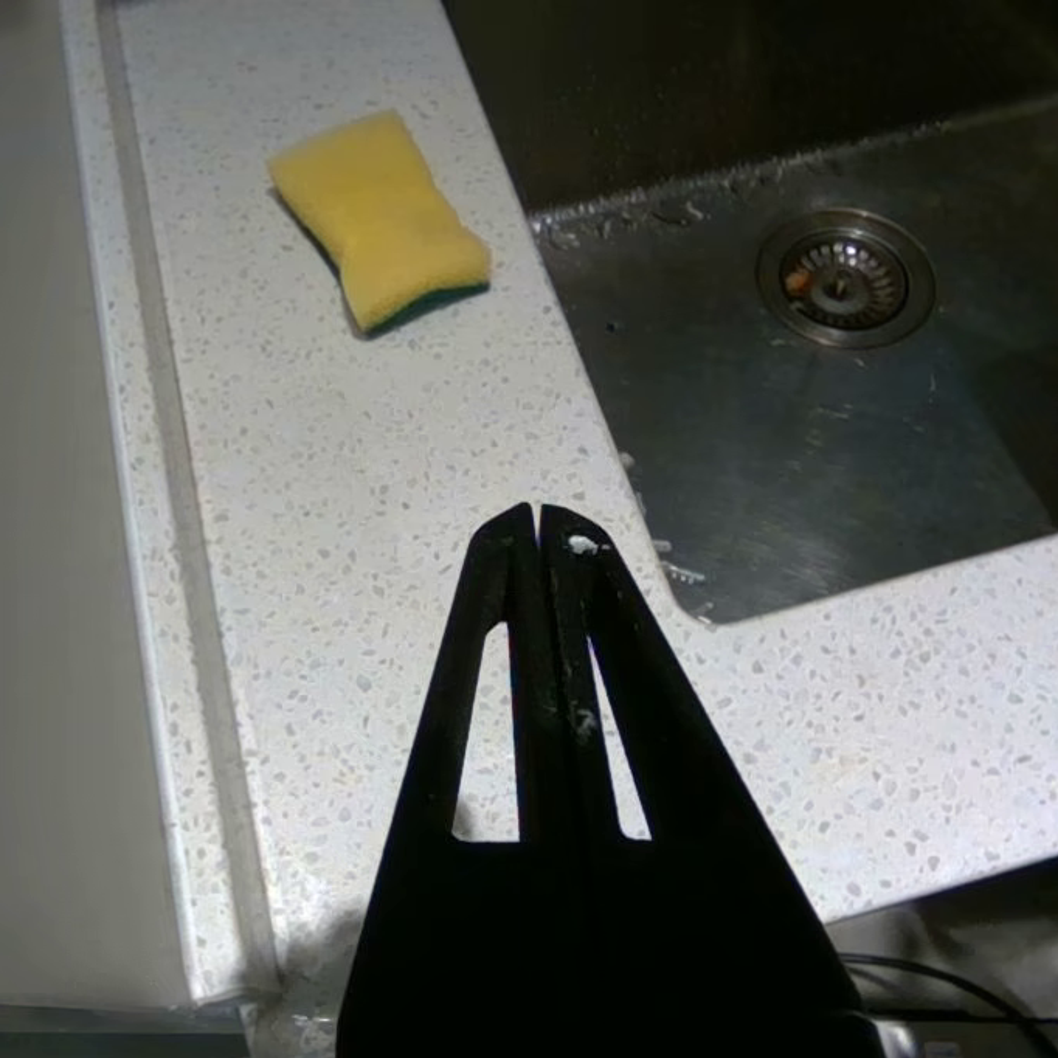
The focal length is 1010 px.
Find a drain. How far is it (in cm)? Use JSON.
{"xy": [846, 273], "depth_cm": 68.5}
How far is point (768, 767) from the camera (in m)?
0.323
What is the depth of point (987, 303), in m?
0.666
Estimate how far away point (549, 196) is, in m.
0.701
